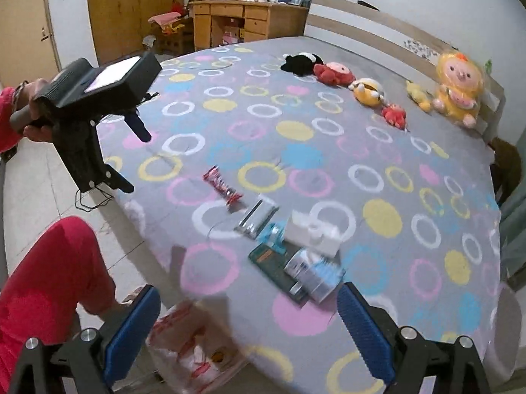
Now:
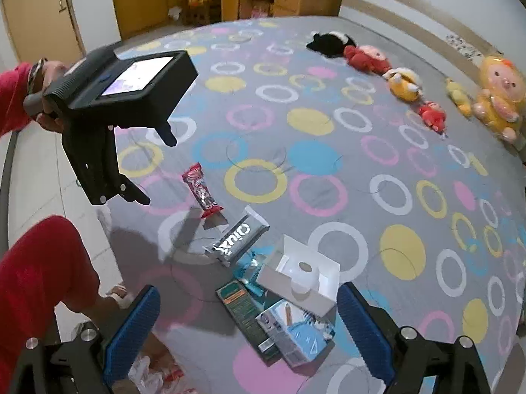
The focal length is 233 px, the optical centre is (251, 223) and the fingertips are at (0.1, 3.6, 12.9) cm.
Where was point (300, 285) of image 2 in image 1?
[315, 233]
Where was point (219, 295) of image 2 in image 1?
[251, 257]
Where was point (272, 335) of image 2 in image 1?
[300, 277]
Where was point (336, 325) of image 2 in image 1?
[344, 265]
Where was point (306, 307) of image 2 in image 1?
[321, 250]
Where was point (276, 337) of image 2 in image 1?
[303, 278]
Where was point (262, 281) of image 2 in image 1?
[287, 236]
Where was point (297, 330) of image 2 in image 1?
[318, 267]
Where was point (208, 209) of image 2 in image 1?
[231, 198]
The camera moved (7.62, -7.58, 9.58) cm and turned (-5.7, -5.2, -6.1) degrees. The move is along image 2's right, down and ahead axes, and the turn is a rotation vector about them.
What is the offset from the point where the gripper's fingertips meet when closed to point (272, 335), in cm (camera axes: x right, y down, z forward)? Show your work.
Same point in image 1: (300, 277)
Lens distortion: too large to triangulate
Estimated depth ~ 25.6 cm
Right of the camera ~ 2.6 cm
Down from the camera ~ 13.5 cm
From the fingertips = (right, down, depth) - fingertips = (2.6, 13.5, 25.6) - (0.1, 3.6, 12.9) = (2.5, 9.9, 12.7) cm
Would the fingertips close on that exact spot? no
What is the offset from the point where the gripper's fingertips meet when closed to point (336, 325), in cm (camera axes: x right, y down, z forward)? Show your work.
Same point in image 1: (344, 265)
Lens distortion: too large to triangulate
Estimated depth ~ 29.5 cm
Right of the camera ~ 12.1 cm
Down from the camera ~ 14.6 cm
From the fingertips = (right, down, depth) - fingertips = (12.1, 14.6, 29.5) - (0.1, 3.6, 12.9) = (12.0, 11.0, 16.6) cm
Would the fingertips close on that exact spot? no
